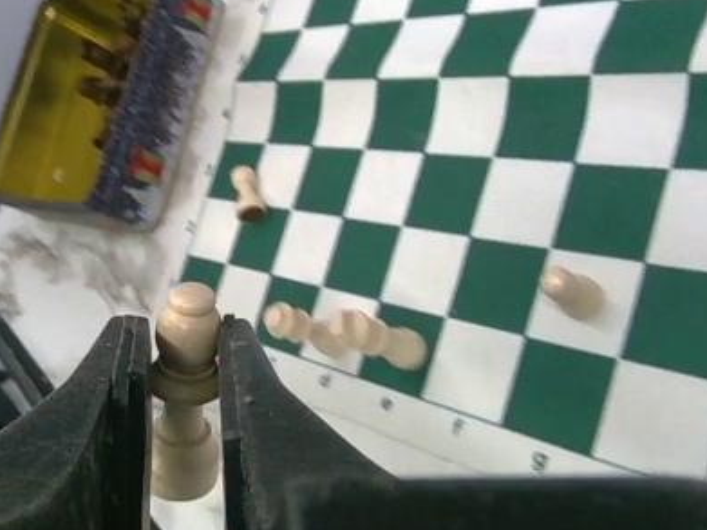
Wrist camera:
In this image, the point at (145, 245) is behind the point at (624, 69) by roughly 16.7 centimeters.
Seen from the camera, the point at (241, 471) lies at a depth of 7.8 centimeters.
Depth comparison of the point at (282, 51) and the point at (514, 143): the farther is the point at (282, 51).
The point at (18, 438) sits 8.4 centimeters from the camera.
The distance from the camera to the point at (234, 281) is 44.1 centimeters.
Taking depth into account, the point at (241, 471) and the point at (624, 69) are 30.1 centimeters apart.
